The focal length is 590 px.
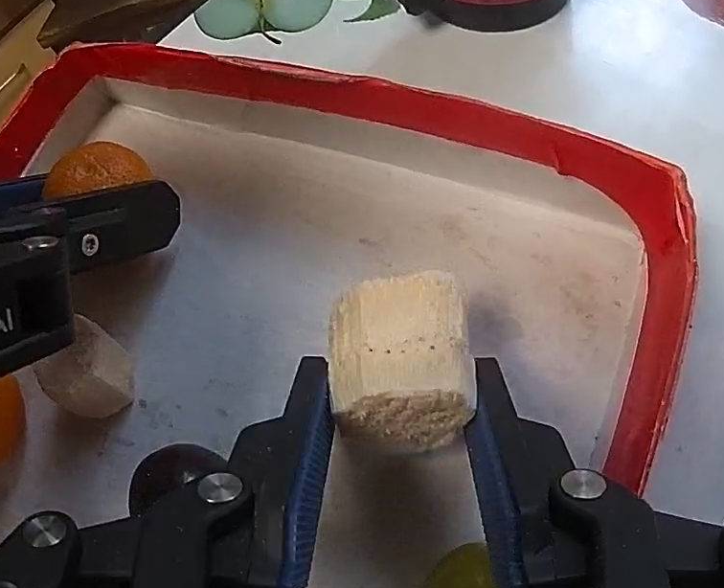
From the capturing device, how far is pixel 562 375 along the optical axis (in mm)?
130

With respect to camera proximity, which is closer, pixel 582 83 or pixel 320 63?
pixel 582 83

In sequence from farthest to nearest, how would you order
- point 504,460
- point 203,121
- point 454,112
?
point 203,121, point 454,112, point 504,460

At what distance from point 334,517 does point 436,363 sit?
0.157 feet

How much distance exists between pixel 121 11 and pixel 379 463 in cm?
92.4

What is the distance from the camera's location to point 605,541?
0.221 feet

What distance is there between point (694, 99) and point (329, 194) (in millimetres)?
118

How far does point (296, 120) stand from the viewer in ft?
0.537

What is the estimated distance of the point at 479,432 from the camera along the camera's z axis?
3.94 inches

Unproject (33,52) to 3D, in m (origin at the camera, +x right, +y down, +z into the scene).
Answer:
(-0.903, -0.623, 1.321)

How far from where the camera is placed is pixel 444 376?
106 mm

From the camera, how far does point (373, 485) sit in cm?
13.0

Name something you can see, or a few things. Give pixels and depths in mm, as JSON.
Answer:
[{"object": "pale cylindrical sugarcane chunk", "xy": [398, 355], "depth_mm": 110}]

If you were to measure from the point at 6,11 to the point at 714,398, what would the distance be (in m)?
1.761

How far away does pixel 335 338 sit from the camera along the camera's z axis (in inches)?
4.71

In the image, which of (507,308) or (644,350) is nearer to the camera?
(644,350)

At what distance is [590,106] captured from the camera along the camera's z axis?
0.165 meters

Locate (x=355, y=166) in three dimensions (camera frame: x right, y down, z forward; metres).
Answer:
(-0.002, -0.036, 0.163)
